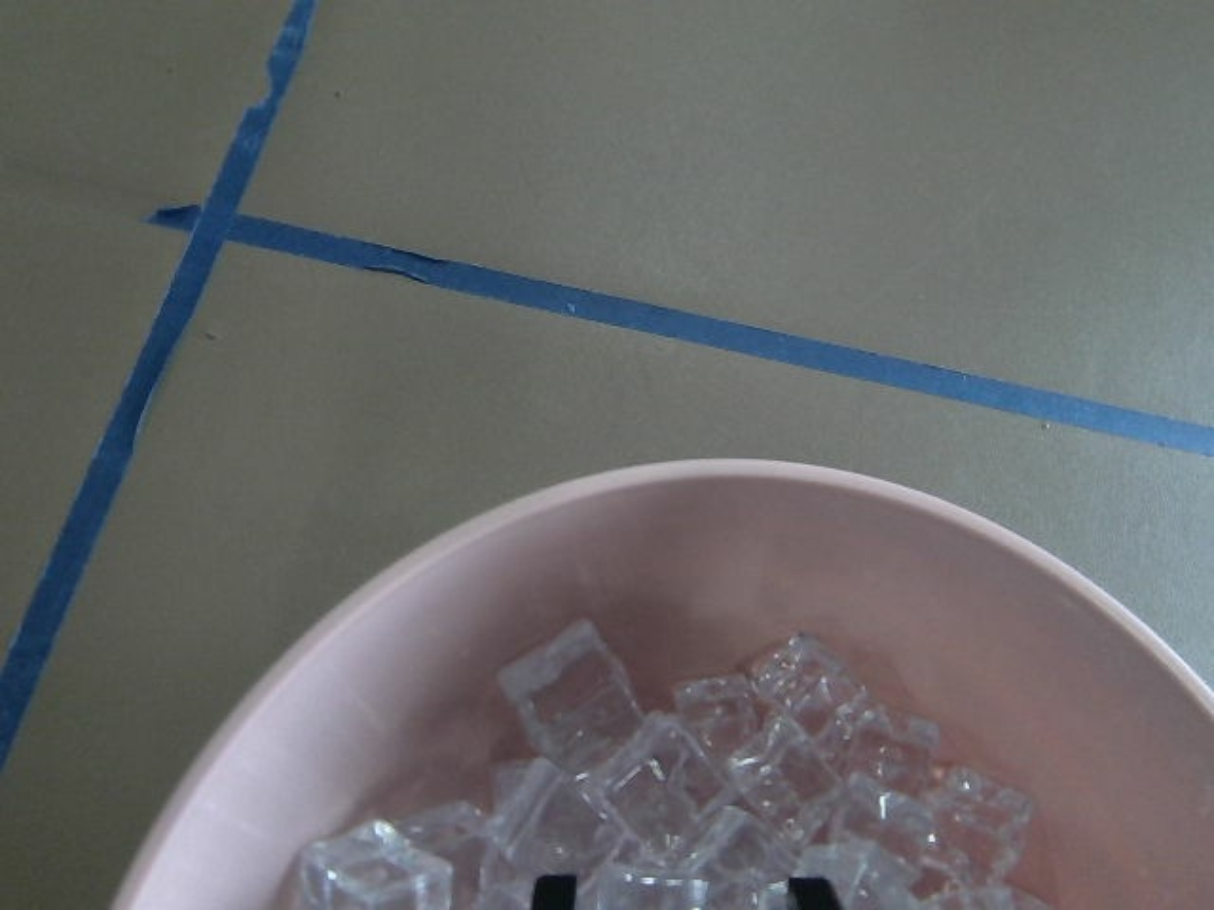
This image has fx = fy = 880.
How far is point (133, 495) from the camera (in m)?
0.24
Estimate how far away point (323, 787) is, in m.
0.17
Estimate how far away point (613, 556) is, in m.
0.18
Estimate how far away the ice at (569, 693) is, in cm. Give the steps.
True span ≈ 2.8 cm
Opposite edges: (540, 647), (608, 755)
Span in pixels = √((608 - 540)² + (755 - 647)²) = 128 px
Distance = focal length × true span / span in pixels = 880 × 2.8 / 128 = 19.2 cm
